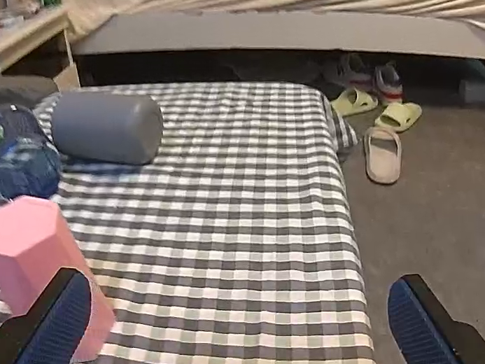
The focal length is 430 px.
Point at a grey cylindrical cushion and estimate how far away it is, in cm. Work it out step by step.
Pixel: (92, 125)
Edges: (104, 160), (109, 93)
Apparent size = sqrt((109 - 104)^2 + (160 - 93)^2) = 67 px
Actual size ≈ 6.8 cm
Depth = focal length * actual size / apparent size = 430 * 6.8 / 67 = 43.6 cm
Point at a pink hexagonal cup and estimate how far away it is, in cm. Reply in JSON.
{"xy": [25, 245], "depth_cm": 20.1}
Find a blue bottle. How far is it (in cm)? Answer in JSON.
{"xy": [25, 159], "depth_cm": 35.4}
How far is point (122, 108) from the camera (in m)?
0.404
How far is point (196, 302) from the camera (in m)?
0.284
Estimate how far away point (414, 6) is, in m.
1.338
